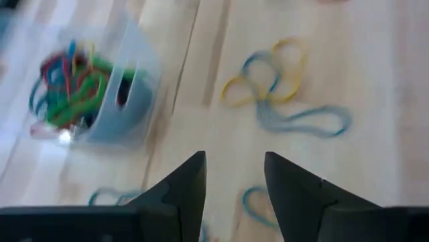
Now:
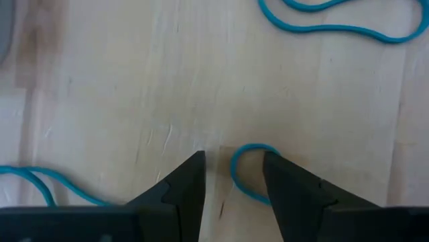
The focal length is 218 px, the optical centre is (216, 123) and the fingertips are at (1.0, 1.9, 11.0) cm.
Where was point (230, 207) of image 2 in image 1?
[243, 224]
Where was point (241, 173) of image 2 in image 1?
[249, 204]
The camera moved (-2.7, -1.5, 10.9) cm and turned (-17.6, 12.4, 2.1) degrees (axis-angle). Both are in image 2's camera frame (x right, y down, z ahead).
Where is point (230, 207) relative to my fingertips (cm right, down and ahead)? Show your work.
Match in image 1: (243, 224)
Lens distortion: small
Without the rotation = (243, 224) rotated by (17.6, -12.4, -2.1) degrees = (197, 150)
Shift in y = 150 − 207 = -57 px
Pixels from centre = 150 − 123 = 27 px
Depth = (focal length × move down − pixels from centre × move ahead) / shift = (218 × (-1.5) − 27 × 10.9) / (-57) = (-327 − 294.3) / (-57) = -621.3 / (-57) = 10.9 cm
Right of the camera = (x − centre x) × depth / focal length = (230 − 216) × 10.9 / 218 = 0.7 cm
Down from the camera = (y − centre y) × depth / focal length = (207 − 123) × 10.9 / 218 = 4.2 cm
Offset = (right, down, depth) − fingertips = (0.7, 4.2, 10.9) − (1.0, 1.9, 11.0) = (-0.3, 2.3, -0.1) cm
Between the fingers? no
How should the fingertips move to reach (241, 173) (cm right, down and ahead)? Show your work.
Match in image 1: (249, 204)
Lens distortion: small
Without the rotation = (249, 204) rotated by (17.6, -12.4, -2.1) degrees = (202, 133)
Shift in y = 133 − 173 = -40 px
Pixels from centre = 133 − 123 = 10 px
Depth = (focal length × move down − pixels from centre × move ahead) / shift = (218 × (-1.5) − 10 × 10.9) / (-40) = (-327 − 109) / (-40) = -436 / (-40) = 10.9 cm
Right of the camera = (x − centre x) × depth / focal length = (241 − 216) × 10.9 / 218 = 1.2 cm
Down from the camera = (y − centre y) × depth / focal length = (173 − 123) × 10.9 / 218 = 2.5 cm
Offset = (right, down, depth) − fingertips = (1.2, 2.5, 10.9) − (1.0, 1.9, 11.0) = (0.2, 0.6, -0.1) cm
Between the fingers? yes
